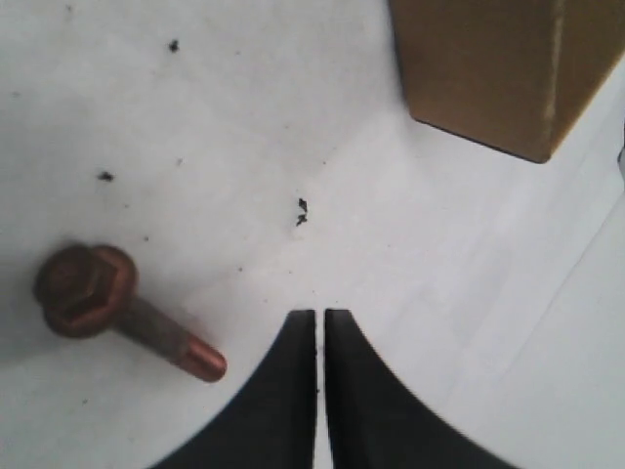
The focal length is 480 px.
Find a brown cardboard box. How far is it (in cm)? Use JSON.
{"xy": [502, 73], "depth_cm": 13.6}
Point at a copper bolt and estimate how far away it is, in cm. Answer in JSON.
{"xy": [85, 285], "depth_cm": 10.2}
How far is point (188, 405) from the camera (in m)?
0.155
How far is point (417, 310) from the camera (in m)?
0.280
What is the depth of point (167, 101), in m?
0.103
